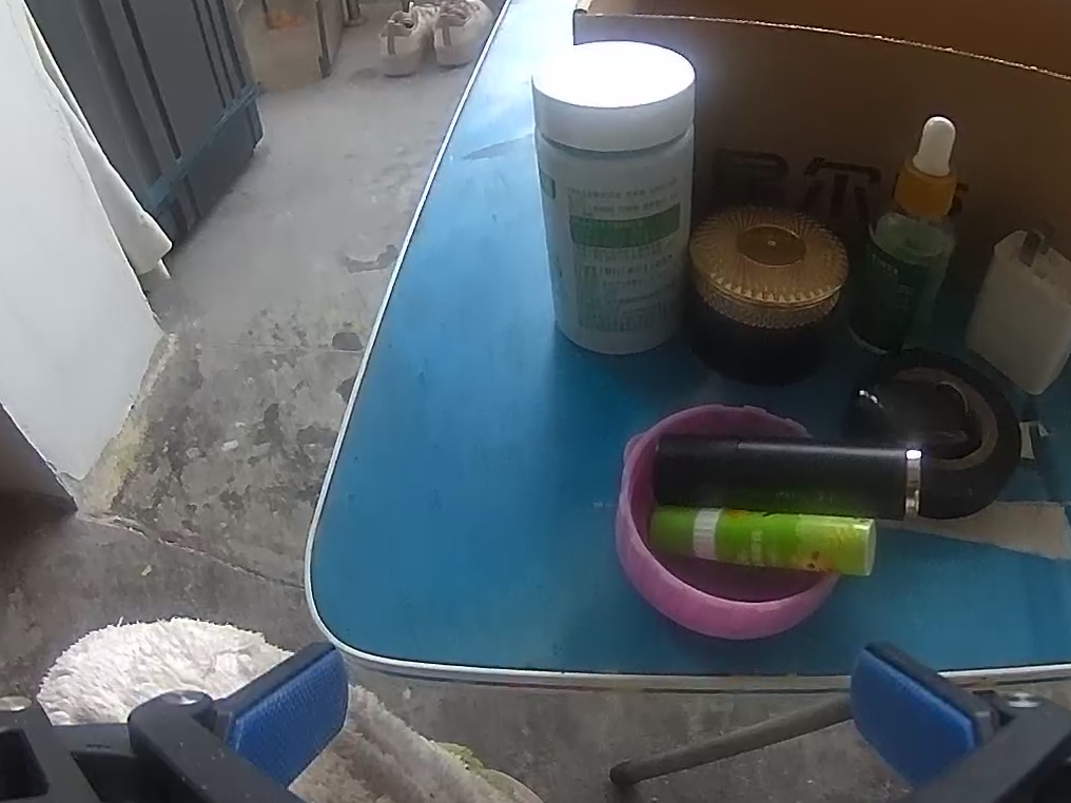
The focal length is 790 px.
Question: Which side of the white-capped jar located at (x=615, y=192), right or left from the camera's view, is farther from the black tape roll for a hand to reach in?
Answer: left

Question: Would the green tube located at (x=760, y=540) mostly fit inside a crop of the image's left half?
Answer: no

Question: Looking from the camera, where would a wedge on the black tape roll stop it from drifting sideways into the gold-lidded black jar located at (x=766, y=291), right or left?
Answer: left

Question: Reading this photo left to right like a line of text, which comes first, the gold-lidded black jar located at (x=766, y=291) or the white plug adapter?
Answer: the gold-lidded black jar

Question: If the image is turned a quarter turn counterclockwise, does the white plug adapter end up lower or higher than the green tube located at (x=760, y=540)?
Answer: higher

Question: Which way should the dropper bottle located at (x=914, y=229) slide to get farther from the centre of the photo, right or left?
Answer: right

